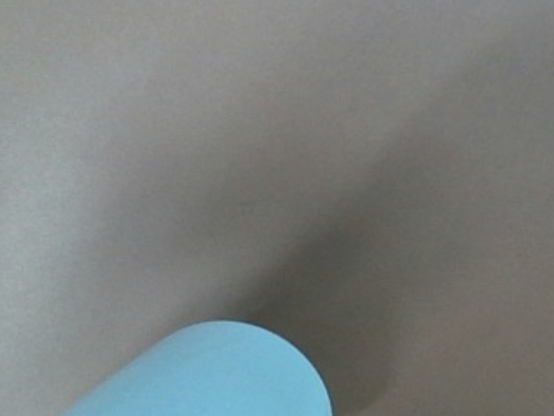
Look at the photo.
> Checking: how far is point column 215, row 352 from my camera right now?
16 centimetres
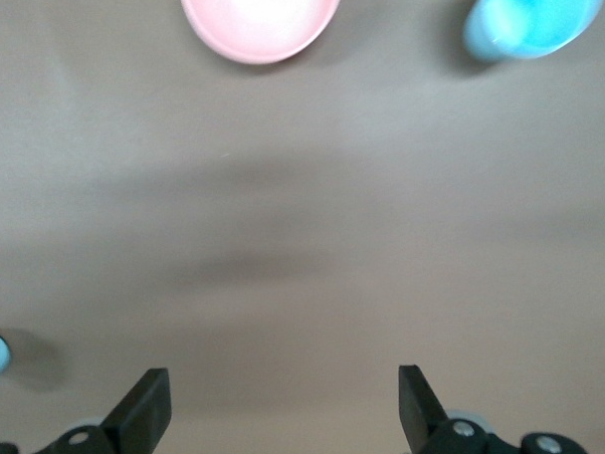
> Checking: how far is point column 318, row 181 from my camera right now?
40 centimetres
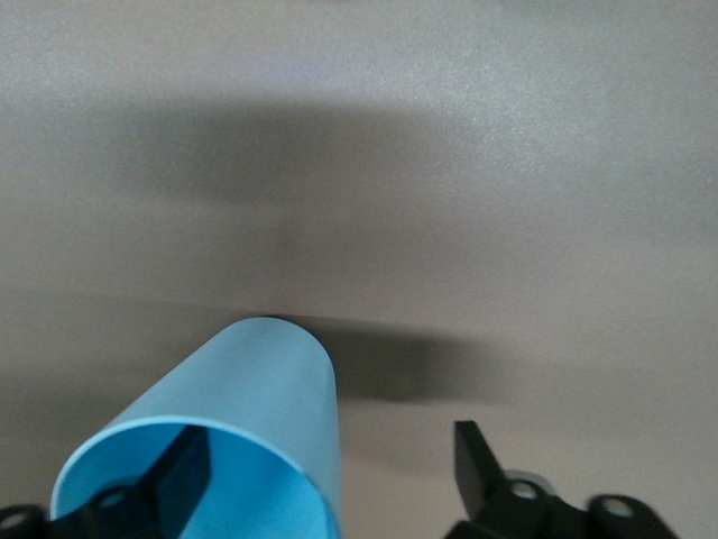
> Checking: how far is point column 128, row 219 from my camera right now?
17 centimetres
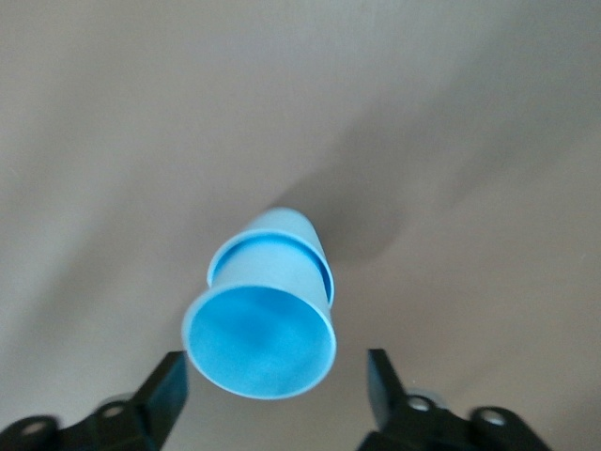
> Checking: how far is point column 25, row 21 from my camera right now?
25 centimetres
